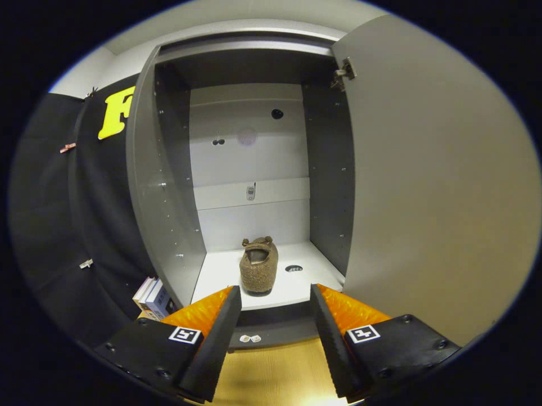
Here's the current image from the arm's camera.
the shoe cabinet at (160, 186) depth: 28.8 cm
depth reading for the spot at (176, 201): 36.1 cm
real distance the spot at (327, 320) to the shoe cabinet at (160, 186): 32.8 cm
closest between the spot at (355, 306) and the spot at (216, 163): The spot at (355, 306)
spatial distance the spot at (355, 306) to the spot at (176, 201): 38.0 cm
